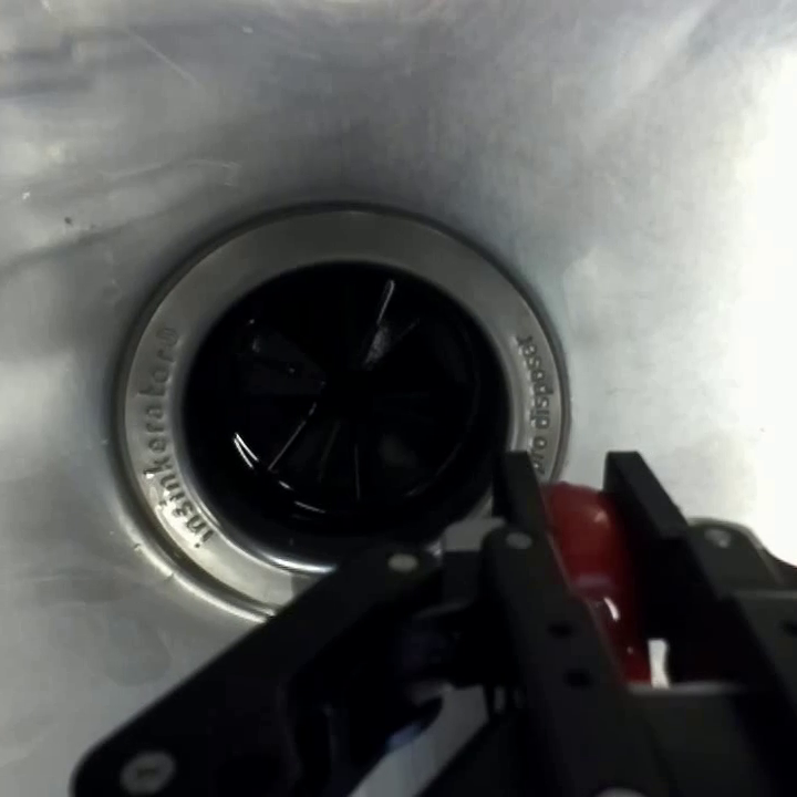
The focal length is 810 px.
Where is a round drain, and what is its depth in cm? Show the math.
Pixel: (339, 374)
Edges: (128, 478), (527, 303)
Apparent size = √((527 - 128)² + (478 - 303)²) = 436 px
Real size ≈ 11.1 cm
Distance = focal length × real size / apparent size = 810 × 11.1 / 436 = 20.6 cm
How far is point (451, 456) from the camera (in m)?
0.232
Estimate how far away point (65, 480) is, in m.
0.208
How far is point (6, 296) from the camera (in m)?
0.190
